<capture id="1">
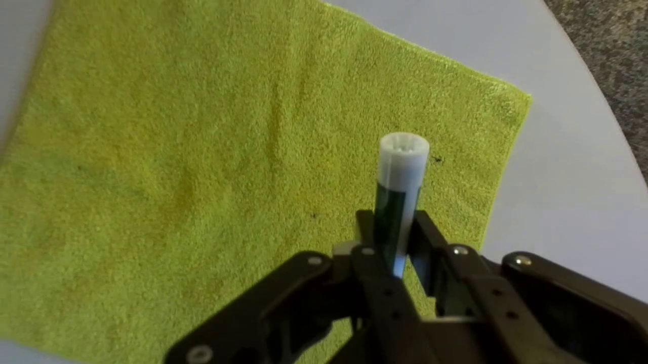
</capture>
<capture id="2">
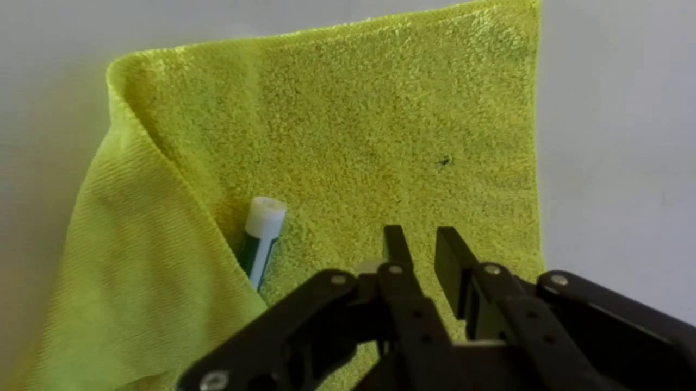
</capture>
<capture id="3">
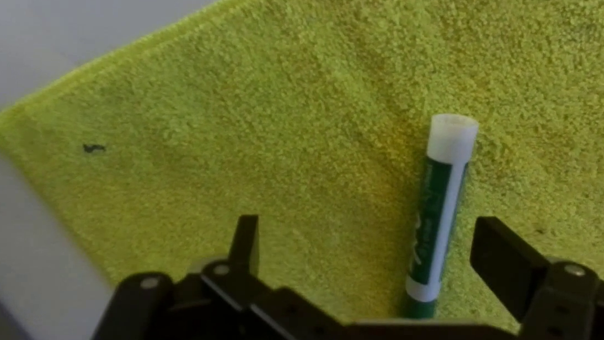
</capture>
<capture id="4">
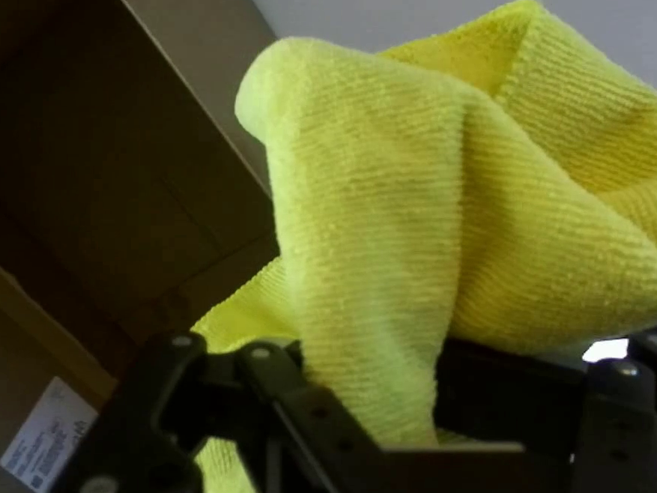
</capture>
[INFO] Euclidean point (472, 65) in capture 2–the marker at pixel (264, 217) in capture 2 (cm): 13.6
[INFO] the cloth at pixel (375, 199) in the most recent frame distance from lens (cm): 12.1
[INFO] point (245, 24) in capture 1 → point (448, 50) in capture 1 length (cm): 16.2
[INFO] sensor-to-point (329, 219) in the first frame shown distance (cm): 29.2
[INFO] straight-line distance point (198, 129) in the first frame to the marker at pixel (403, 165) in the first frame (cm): 19.3
